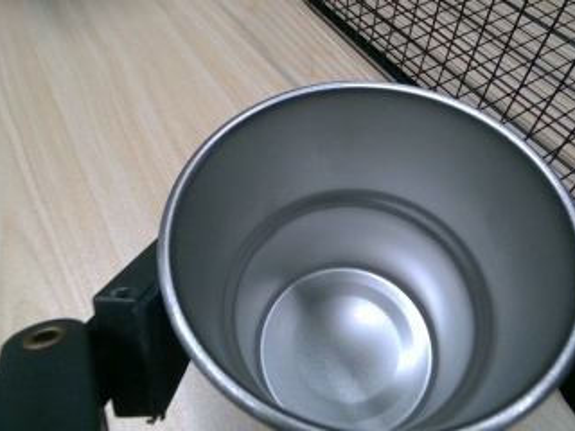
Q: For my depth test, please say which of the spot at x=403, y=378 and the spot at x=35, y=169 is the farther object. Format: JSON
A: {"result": "spot at x=35, y=169"}
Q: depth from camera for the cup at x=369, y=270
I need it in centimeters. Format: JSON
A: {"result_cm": 11.5}
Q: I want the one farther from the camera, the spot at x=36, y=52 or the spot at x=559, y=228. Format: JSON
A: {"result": "spot at x=36, y=52"}
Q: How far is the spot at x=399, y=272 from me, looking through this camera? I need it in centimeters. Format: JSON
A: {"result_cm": 11.0}
